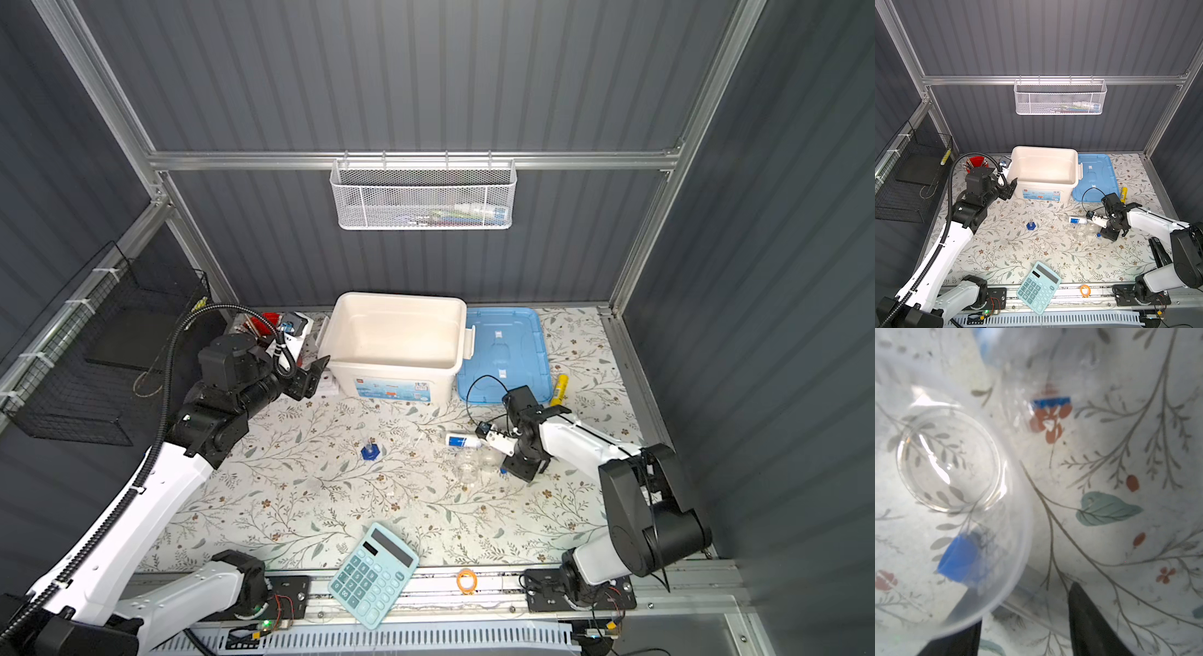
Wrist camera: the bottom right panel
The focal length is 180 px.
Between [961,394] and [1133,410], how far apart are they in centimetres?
6.7

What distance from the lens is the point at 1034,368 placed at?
0.065 metres

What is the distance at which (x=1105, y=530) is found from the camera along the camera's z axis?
95 mm

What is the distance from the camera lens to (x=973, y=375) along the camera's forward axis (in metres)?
0.062

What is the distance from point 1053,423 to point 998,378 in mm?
25

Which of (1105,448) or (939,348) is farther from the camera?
(1105,448)

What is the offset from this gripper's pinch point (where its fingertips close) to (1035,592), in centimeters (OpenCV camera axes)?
(0.5, 0.3, 0.6)

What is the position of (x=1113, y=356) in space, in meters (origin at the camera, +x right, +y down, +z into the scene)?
(0.027, -0.047, 0.069)

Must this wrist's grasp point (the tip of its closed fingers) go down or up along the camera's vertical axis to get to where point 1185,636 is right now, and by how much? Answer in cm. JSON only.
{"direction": "down", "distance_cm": 4.5}

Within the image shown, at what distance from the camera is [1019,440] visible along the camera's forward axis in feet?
0.239

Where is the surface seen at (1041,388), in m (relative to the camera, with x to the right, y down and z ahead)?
(0.001, -0.036, 0.068)

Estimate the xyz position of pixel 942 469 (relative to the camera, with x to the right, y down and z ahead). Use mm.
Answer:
(-39, -8, 71)

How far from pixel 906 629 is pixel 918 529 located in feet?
0.195

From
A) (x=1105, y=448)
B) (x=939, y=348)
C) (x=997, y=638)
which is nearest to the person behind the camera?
(x=939, y=348)

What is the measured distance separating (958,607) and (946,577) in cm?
2.0

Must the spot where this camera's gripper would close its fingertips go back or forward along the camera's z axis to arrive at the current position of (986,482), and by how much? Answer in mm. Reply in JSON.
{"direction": "back", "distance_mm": 19}

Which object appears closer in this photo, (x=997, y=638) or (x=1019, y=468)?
(x=1019, y=468)

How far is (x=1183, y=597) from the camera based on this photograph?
12.3cm

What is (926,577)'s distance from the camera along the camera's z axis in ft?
0.284

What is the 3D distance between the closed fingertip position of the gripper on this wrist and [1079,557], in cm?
3.3

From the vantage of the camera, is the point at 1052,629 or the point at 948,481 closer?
the point at 948,481

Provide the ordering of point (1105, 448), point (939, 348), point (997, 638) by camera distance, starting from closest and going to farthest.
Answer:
point (939, 348)
point (1105, 448)
point (997, 638)

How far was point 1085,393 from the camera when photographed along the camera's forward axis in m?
0.071

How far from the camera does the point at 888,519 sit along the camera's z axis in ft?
0.243

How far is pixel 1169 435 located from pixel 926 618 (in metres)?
0.146

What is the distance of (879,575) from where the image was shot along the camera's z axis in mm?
82

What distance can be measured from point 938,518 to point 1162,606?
140 millimetres
